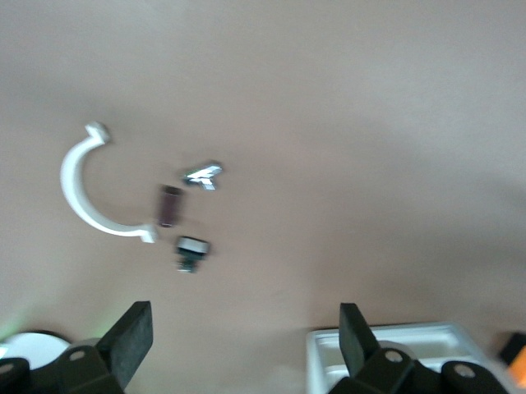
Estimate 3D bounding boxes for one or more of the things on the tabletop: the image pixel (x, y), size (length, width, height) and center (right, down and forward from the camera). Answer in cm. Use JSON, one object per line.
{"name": "white curved plastic handle", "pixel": [71, 184], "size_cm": [19.7, 10.1, 2.1], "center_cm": [-25.1, -0.8, 49.8]}
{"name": "shiny metal connector", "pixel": [203, 176], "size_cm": [5.3, 4.3, 1.6], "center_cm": [-9.3, -3.6, 49.1]}
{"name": "black electrical connector", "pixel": [191, 250], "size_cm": [6.4, 5.2, 3.3], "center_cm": [-11.8, 9.8, 53.6]}

